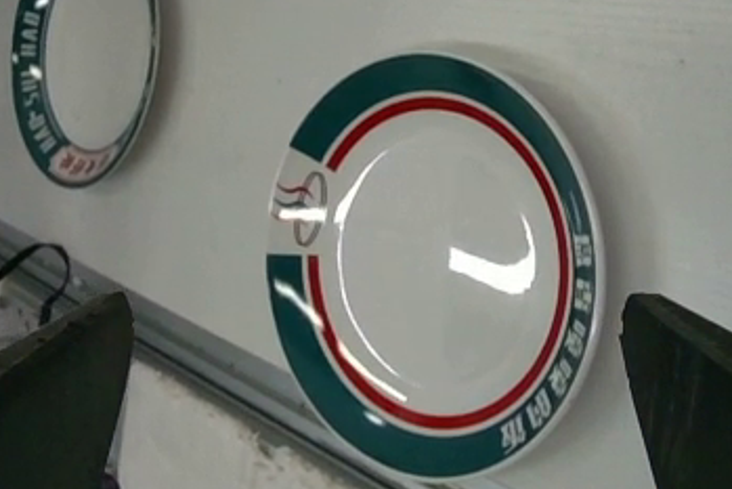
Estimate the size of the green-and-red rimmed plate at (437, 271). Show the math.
Actual span ≈ 19.2 cm
Edge pixels: (435, 55), (435, 479)
Span in pixels = 479 - 55 = 424 px
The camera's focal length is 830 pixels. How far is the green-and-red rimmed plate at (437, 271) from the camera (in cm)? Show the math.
Depth = focal length * actual span / span in pixels = 830 * 19.2 / 424 = 37.6 cm
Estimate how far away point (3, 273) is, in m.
0.674
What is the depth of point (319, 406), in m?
0.417
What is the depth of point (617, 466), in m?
0.334
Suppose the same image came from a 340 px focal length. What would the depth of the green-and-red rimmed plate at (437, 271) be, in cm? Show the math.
Depth = focal length * actual span / span in pixels = 340 * 19.2 / 424 = 15.4 cm
